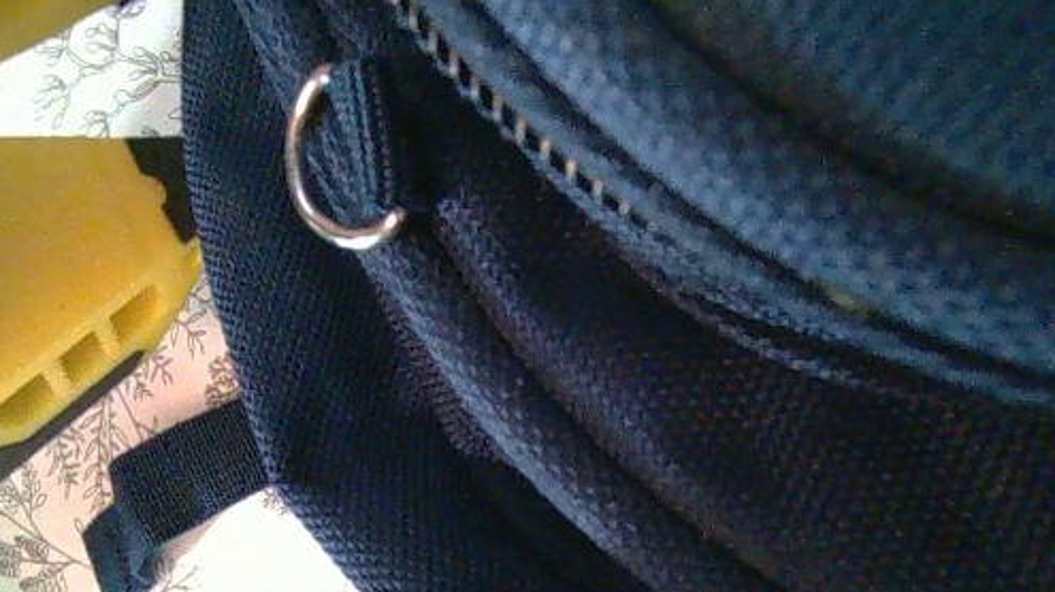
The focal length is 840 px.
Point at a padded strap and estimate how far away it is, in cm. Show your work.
Position in the image: (201, 467)
Edges: (126, 454), (192, 527)
Span in the image = sqrt((192 - 126)^2 + (527 - 454)^2) = 98 px
Real span: about 2.3 cm
Distance = focal length * real span / span in the image = 840 * 2.3 / 98 = 19.7 cm
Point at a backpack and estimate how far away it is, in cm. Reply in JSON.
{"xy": [536, 407], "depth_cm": 6.8}
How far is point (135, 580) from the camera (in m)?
0.213
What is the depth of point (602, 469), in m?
0.067
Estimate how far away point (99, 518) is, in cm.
21.4
